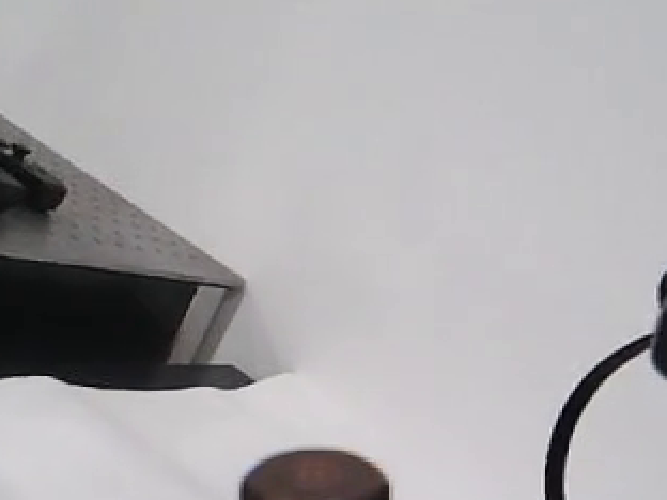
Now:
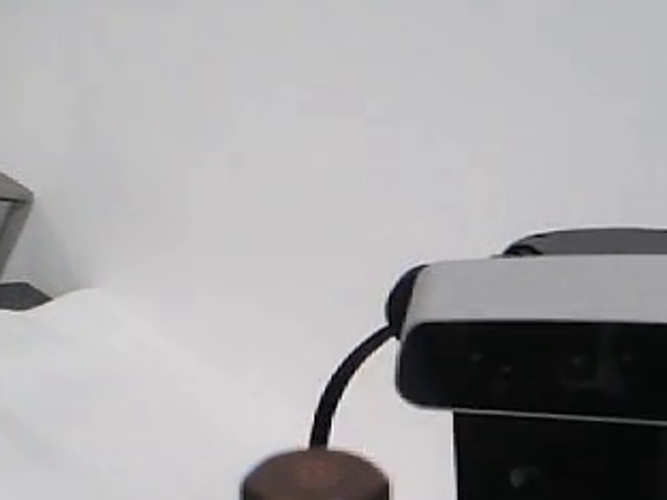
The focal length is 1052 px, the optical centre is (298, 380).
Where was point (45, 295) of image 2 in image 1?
[250, 378]
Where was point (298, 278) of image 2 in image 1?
[498, 370]
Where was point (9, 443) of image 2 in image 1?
out of view
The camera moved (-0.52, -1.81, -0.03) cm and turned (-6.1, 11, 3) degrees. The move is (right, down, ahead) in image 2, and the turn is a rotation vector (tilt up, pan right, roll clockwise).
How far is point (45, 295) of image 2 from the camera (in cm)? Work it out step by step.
Match in image 1: (250, 378)
Lens distortion: small
Corrected for the turn = (250, 378) rotated by (6.1, -11, -3) degrees = (39, 272)
Disparity in y = 272 − 295 = -23 px
Pixels from centre = 272 − 380 = -108 px
Depth = (focal length × move down − pixels from centre × move ahead) / disparity = (1052 × (-1.81) − (-108) × (-0.03)) / (-23) = (-1904.12 − 3.24) / (-23) = -1907.36 / (-23) = 82.9 cm
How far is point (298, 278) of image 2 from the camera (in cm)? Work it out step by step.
Match in image 1: (498, 370)
Lens distortion: small
Corrected for the turn = (498, 370) rotated by (6.1, -11, -3) degrees = (291, 253)
Disparity in y = 253 − 278 = -25 px
Pixels from centre = 253 − 380 = -127 px
Depth = (focal length × move down − pixels from centre × move ahead) / disparity = (1052 × (-1.81) − (-127) × (-0.03)) / (-25) = (-1904.12 − 3.81) / (-25) = -1907.93 / (-25) = 76.3 cm
